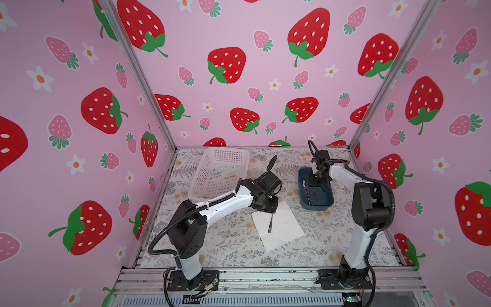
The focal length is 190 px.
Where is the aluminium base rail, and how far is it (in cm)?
(238, 287), 74.4 cm
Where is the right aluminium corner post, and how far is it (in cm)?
(377, 111), 103.6 cm
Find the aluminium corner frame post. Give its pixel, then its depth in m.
(171, 133), 1.194 m
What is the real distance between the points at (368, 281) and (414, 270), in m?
0.227
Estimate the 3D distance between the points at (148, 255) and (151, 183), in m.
0.374
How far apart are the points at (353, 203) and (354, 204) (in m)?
0.006
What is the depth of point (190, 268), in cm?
59.9
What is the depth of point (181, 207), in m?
0.482
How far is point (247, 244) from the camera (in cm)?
84.9
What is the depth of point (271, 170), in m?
1.125
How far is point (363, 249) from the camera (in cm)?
59.6
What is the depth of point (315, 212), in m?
0.948
